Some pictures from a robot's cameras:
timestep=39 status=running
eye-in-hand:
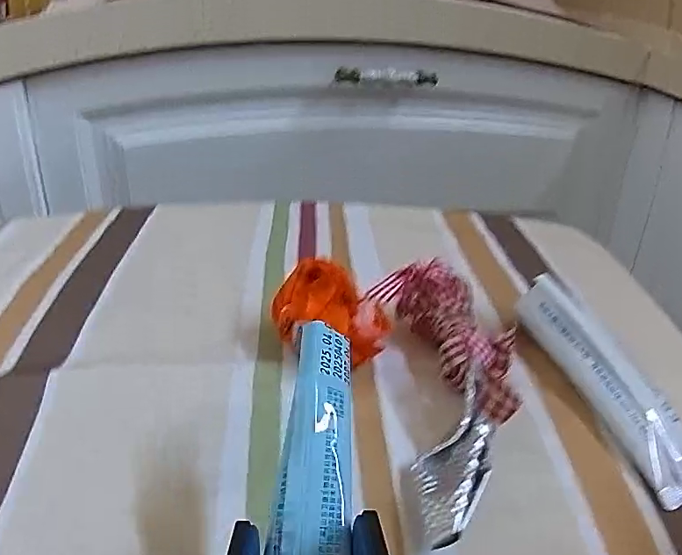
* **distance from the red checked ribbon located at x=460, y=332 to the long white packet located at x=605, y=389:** 2.8 inches
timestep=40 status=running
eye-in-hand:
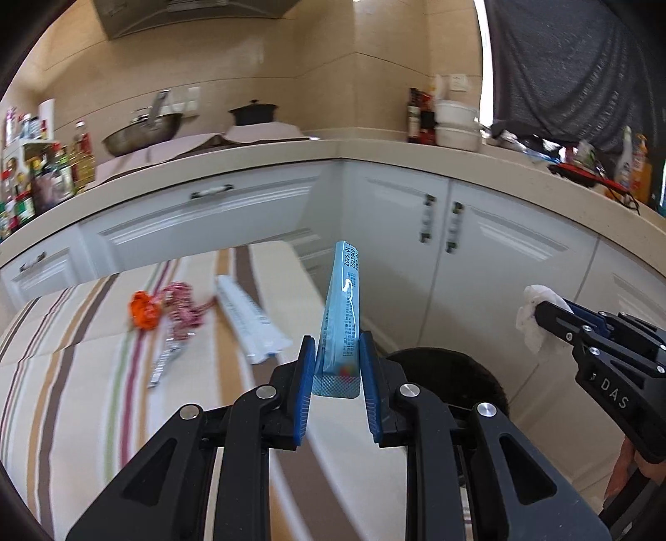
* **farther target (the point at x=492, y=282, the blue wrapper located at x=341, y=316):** the point at x=492, y=282
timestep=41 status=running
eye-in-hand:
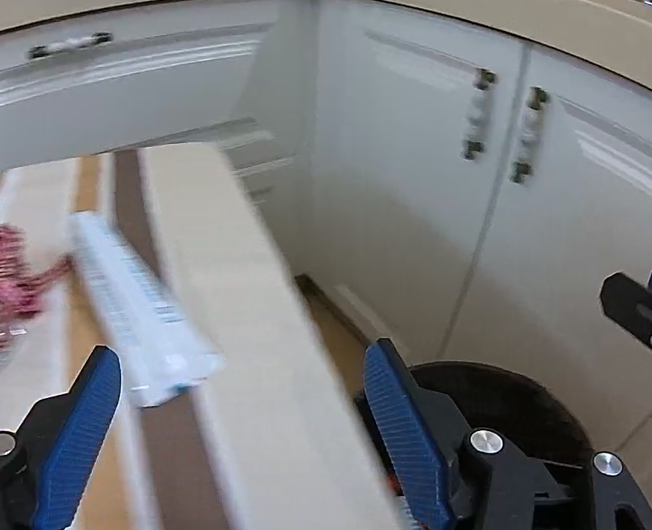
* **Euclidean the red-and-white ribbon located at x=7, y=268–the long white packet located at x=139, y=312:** 3.7 inches
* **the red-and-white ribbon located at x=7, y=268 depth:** 8.5 inches
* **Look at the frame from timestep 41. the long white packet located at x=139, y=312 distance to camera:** 8.3 inches
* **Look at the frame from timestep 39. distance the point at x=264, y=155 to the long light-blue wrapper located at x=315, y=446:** 20.5 inches
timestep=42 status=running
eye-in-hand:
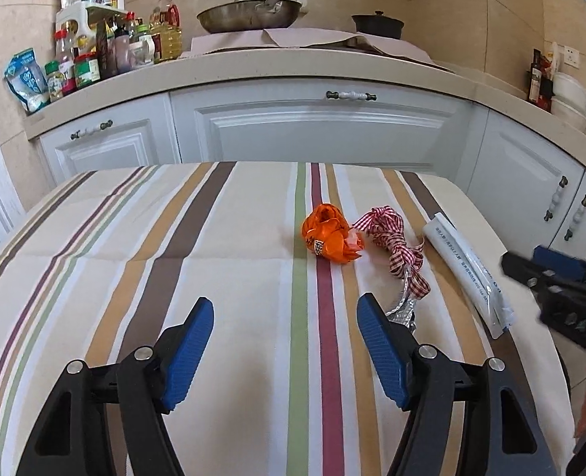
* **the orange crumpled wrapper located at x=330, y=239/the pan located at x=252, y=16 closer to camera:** the orange crumpled wrapper
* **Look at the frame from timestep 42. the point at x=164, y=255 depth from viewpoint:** 8.9 inches
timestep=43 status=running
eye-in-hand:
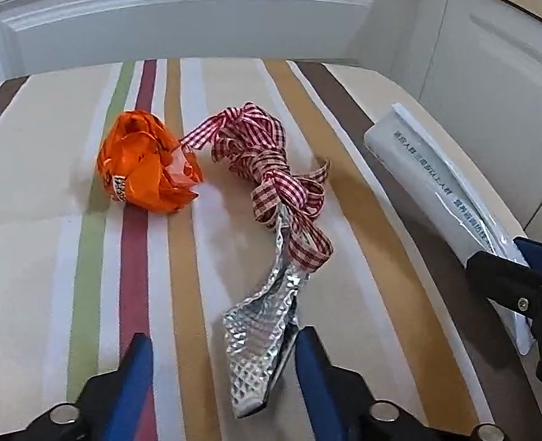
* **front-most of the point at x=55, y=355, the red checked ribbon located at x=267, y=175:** the point at x=55, y=355
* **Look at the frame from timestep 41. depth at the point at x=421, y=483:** 3.2 inches
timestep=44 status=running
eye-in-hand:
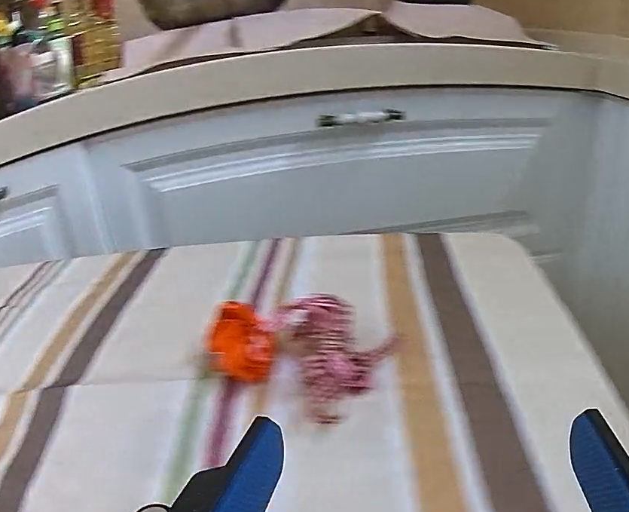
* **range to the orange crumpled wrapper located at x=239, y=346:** 10.6 inches
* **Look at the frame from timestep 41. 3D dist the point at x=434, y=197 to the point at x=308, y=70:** 12.8 inches
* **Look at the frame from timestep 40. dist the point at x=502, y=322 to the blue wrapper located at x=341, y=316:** 20.2 inches
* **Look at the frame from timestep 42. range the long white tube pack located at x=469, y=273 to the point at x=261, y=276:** 7.2 inches
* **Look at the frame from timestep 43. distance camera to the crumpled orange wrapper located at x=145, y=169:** 6.1 inches
